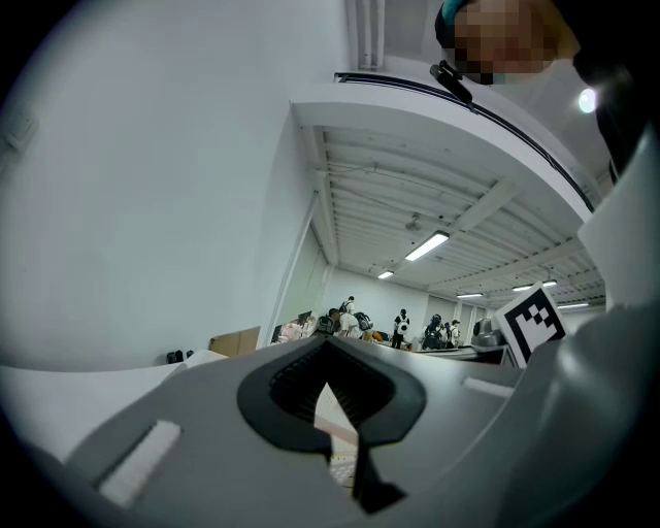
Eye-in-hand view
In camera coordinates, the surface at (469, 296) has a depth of 3.99 m.
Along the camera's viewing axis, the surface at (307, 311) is 4.36 m out.
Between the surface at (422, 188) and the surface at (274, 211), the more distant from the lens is the surface at (422, 188).
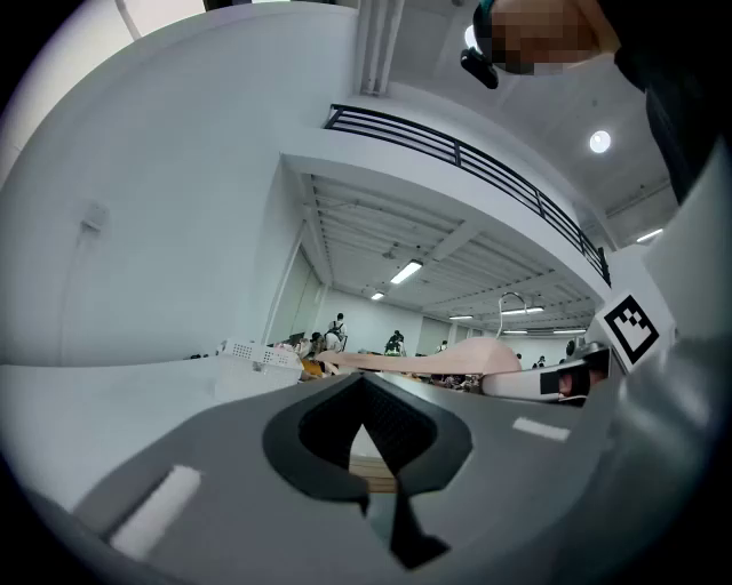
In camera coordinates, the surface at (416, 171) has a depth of 1.26 m.
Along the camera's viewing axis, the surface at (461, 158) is 1.62 m out.
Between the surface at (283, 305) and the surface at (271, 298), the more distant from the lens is the surface at (283, 305).
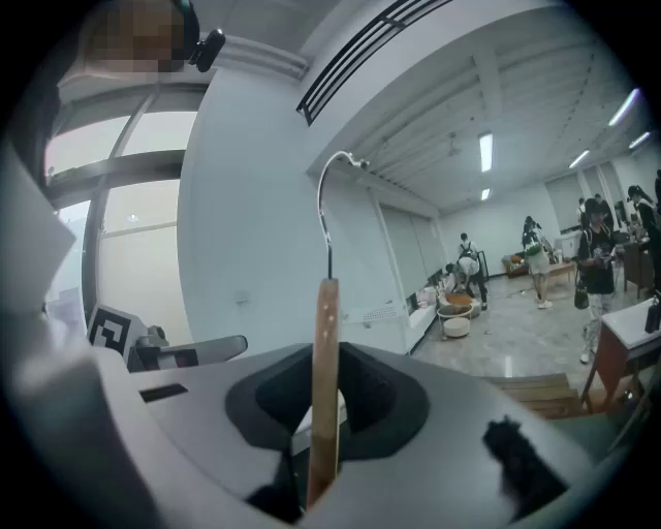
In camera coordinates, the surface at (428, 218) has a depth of 4.71 m.
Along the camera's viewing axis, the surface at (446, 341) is 2.10 m out.
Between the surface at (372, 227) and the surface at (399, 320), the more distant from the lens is the surface at (372, 227).
